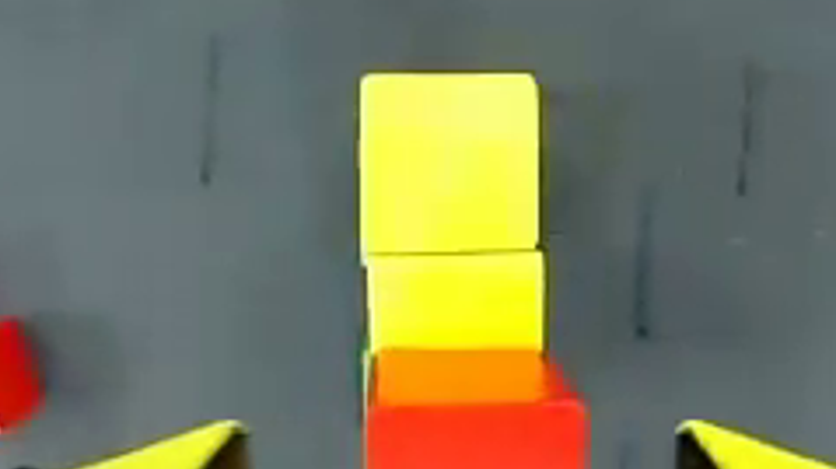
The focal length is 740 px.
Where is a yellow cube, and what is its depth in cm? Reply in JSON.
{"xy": [445, 141], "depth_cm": 12.4}
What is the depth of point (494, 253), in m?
0.125
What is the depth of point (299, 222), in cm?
20.5
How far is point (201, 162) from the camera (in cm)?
20.2
